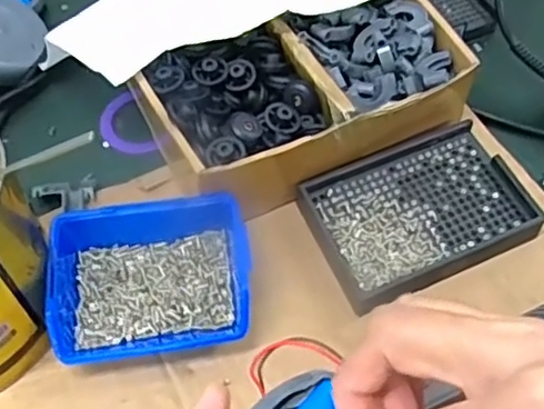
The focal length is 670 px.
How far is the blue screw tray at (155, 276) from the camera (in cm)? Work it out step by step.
Edges: (47, 279), (251, 279)
Actual size ≈ 12.0 cm
Size in pixels = 251 − 47 = 204 px
Distance = focal length × actual size ÷ size in pixels = 670 × 12.0 ÷ 204 = 39.4 cm
